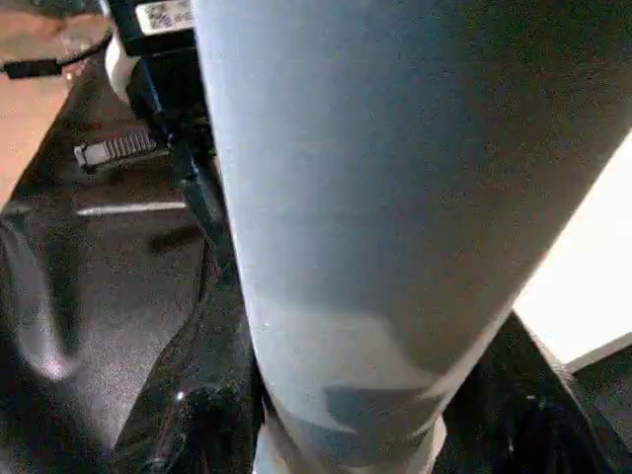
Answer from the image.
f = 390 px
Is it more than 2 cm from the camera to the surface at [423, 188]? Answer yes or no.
Yes.
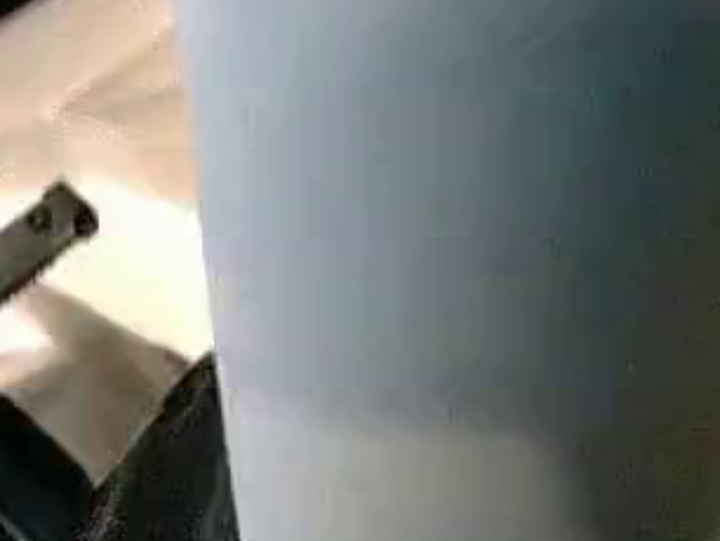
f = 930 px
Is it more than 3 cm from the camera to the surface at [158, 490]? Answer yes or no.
Yes.
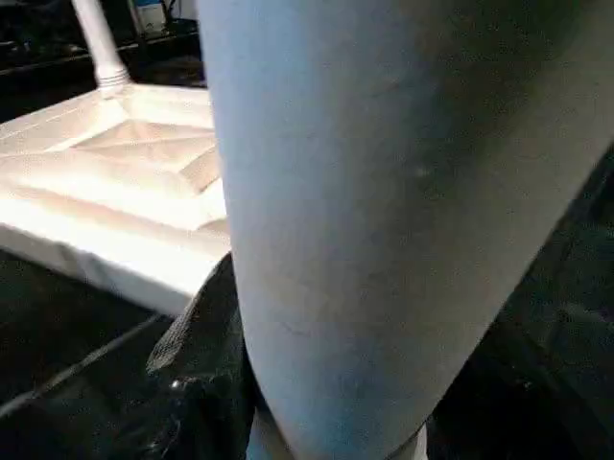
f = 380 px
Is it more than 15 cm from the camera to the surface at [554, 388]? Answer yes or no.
No.
